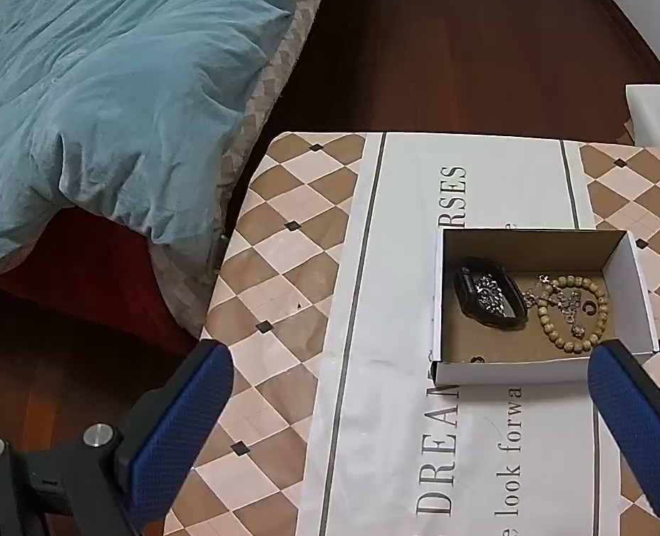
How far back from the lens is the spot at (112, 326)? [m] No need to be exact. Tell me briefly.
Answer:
The camera sees the spot at (112, 326) at a depth of 0.72 m.
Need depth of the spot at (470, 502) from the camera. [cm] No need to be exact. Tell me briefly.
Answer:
The spot at (470, 502) sits 31 cm from the camera.
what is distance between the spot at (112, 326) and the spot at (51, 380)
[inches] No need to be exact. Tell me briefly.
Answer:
The spot at (112, 326) and the spot at (51, 380) are 17 in apart.
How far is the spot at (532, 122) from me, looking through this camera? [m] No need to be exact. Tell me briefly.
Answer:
The range from the camera to the spot at (532, 122) is 1.10 m.
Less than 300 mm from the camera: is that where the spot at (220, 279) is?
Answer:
no
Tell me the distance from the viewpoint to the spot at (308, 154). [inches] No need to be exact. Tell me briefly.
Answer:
From the viewpoint of this photo, the spot at (308, 154) is 21 in away.
